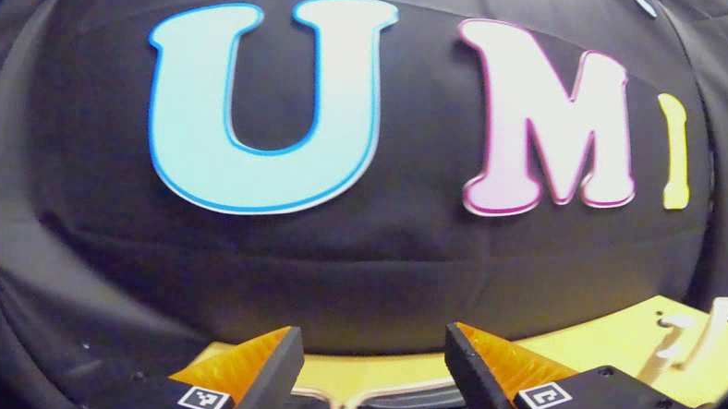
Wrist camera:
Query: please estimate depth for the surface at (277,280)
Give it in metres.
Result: 0.370 m
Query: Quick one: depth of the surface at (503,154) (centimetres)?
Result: 34.3 cm
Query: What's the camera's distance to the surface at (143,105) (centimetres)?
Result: 28.8 cm
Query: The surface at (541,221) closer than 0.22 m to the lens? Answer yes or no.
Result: no
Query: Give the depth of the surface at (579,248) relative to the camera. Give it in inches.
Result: 15.3 in
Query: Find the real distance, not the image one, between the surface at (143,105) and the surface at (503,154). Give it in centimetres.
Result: 47.3 cm
